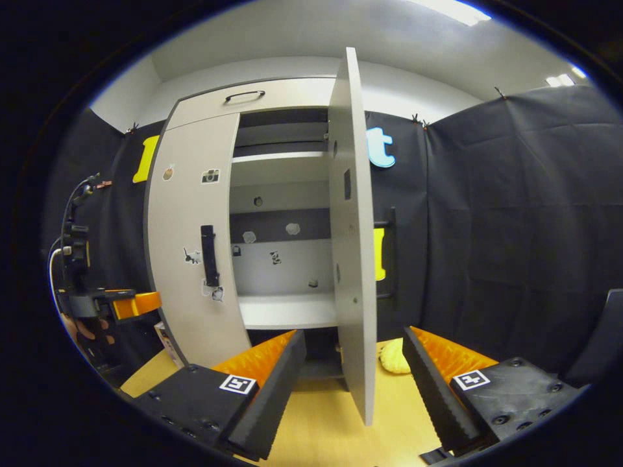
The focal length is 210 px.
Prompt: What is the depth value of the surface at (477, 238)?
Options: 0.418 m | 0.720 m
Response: 0.720 m

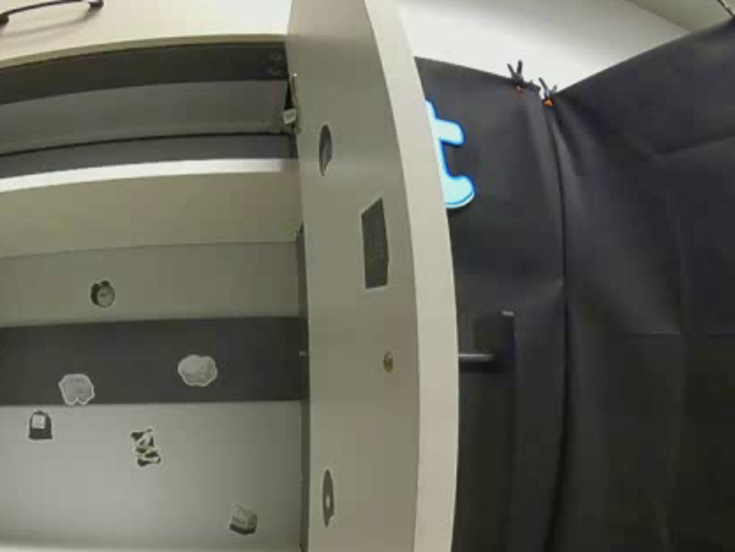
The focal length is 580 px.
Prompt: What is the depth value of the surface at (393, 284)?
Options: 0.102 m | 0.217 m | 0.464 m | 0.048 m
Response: 0.217 m

